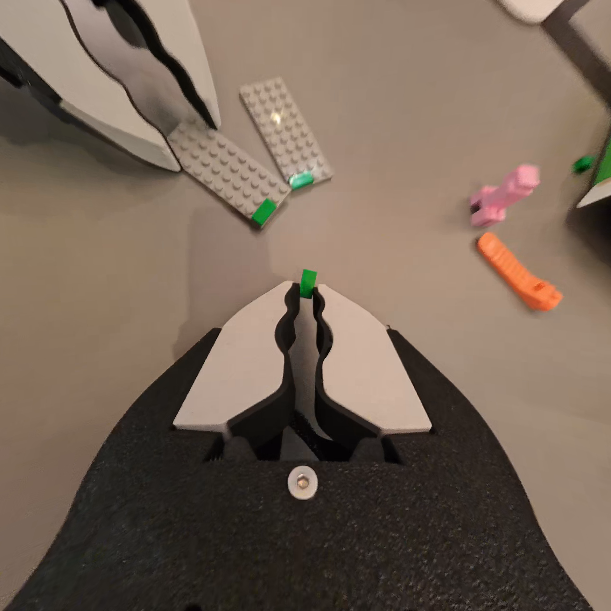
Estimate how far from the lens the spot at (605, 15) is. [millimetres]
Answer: 271 millimetres
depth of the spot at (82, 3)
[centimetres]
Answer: 16.7 centimetres
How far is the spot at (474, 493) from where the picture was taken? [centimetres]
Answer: 5.2 centimetres
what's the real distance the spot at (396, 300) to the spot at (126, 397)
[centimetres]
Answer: 17.4 centimetres
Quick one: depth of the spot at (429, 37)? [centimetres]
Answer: 22.0 centimetres
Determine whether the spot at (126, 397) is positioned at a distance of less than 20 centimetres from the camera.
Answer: Yes
